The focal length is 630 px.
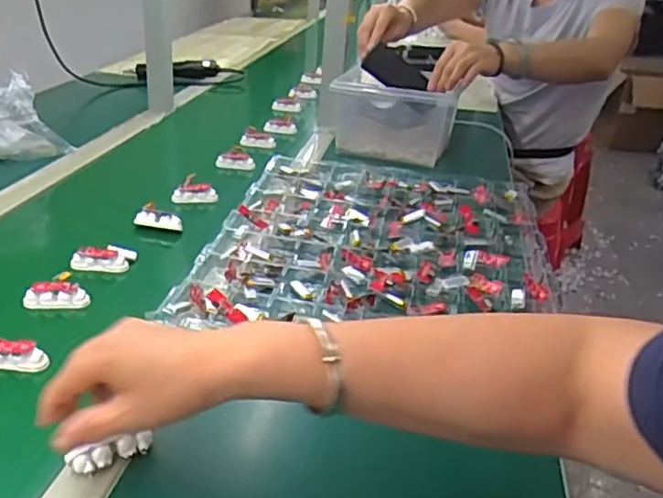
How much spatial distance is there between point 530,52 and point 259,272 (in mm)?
680

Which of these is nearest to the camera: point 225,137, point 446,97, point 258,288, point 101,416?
point 101,416

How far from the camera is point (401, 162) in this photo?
3.388 feet

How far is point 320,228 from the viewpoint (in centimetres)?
78.1

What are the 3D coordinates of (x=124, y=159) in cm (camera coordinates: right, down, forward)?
(-34.1, -14.8, 101.7)

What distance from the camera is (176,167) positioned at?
3.679ft

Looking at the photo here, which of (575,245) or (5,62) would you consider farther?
(575,245)

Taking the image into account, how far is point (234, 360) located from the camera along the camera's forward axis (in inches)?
14.24

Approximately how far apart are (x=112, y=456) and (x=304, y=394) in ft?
0.49

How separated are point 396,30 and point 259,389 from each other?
2.816ft

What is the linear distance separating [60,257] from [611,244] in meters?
2.34

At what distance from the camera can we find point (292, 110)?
130.1 centimetres

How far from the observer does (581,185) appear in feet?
8.44

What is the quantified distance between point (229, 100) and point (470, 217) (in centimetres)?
74.4

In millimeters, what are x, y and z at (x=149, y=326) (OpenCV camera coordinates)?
(-112, 48, 379)

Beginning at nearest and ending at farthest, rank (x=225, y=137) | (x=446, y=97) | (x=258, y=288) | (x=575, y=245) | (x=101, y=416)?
(x=101, y=416) → (x=258, y=288) → (x=446, y=97) → (x=225, y=137) → (x=575, y=245)

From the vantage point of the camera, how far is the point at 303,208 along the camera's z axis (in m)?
0.81

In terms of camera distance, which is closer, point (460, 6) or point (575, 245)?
point (460, 6)

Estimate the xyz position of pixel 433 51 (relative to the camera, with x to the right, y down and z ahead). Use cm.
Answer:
(27.0, -53.2, 175.7)

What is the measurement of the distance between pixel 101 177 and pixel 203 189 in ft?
0.79

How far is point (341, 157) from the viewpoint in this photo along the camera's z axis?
1.02 m

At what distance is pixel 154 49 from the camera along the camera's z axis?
1261 mm

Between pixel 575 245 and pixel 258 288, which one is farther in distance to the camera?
pixel 575 245
